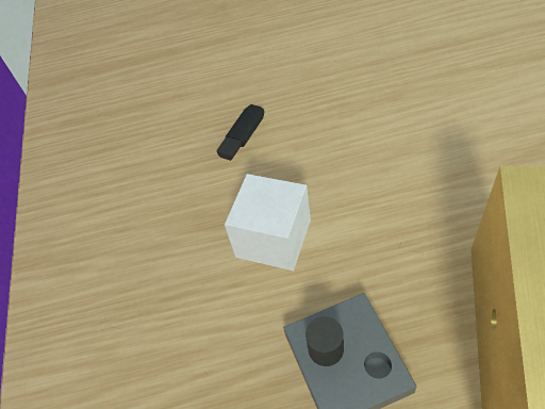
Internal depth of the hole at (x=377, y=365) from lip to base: 0.4 in
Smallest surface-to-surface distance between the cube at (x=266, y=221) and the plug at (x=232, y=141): 2.0 in
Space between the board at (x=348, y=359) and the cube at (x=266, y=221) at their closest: 1.5 in
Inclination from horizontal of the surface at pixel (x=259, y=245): 90 deg
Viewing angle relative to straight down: 36 deg
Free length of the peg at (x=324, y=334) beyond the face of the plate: 0.9 in
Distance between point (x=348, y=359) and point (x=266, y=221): 3.8 in
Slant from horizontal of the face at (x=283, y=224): 0 deg
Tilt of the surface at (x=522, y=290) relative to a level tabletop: 0 deg
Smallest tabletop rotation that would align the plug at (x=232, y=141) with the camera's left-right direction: 63 deg
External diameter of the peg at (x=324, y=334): 0.8 in
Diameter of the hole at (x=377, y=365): 0.6 in
